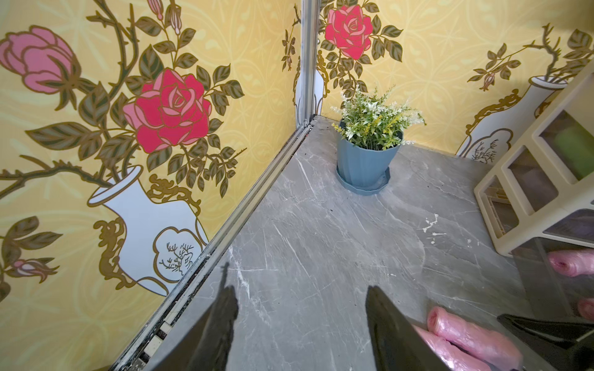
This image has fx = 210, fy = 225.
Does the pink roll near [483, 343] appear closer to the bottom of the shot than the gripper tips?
Yes
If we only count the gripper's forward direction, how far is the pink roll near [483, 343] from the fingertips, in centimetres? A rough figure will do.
10 cm
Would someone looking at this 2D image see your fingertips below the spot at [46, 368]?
No
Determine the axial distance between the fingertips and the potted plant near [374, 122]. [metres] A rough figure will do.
0.31 m
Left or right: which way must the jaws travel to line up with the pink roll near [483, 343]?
Right
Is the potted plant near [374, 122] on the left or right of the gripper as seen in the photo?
Right
